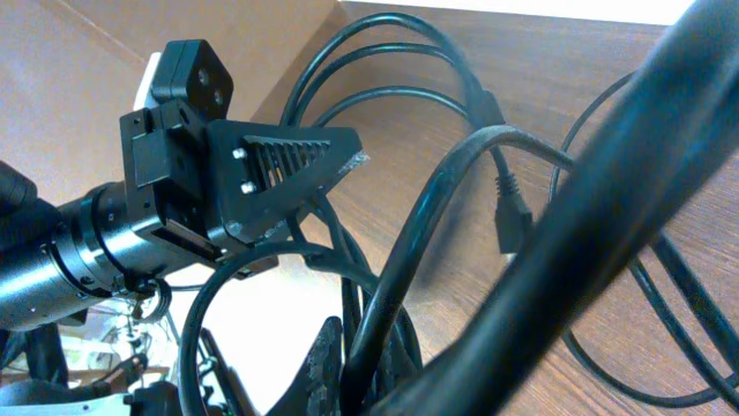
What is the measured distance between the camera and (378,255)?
0.54 m

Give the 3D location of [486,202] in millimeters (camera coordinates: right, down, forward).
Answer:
(154, -5, 480)

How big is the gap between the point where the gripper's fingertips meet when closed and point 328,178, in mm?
117

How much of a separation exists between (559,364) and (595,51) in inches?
15.38

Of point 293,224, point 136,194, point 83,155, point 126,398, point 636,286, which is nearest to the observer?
point 136,194

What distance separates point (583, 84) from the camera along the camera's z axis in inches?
18.61

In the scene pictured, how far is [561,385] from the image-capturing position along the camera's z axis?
35.5cm

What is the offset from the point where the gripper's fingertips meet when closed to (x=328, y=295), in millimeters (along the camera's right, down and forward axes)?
(-57, 98, 466)

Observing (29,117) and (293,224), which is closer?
(293,224)

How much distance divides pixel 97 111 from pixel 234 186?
0.76 m

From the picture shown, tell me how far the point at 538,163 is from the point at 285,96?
2.032 feet

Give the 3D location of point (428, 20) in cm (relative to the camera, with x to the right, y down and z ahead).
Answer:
(11.8, -35.3, 70.8)

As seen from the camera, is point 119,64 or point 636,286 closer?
point 636,286

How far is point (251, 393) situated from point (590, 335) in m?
0.47

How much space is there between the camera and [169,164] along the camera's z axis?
0.16 meters

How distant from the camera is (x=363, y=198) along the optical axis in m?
0.61

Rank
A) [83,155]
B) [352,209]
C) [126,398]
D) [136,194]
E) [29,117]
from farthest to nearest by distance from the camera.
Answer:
1. [83,155]
2. [29,117]
3. [352,209]
4. [126,398]
5. [136,194]

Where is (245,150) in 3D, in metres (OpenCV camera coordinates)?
(-0.064, -0.029, 0.197)

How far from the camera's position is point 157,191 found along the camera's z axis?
0.522ft

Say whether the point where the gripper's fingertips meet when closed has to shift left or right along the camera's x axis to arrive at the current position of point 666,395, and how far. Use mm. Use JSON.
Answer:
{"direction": "right", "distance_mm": 252}

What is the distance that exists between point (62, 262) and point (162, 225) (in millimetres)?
73

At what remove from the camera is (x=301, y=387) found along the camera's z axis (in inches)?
2.48

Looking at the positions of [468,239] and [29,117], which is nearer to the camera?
[468,239]

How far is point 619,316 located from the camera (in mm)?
352

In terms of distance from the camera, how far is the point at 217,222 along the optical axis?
17.8 centimetres

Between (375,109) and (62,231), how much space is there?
1.852 ft

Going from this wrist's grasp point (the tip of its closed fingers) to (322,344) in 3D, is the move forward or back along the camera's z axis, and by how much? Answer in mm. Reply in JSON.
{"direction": "back", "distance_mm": 17}
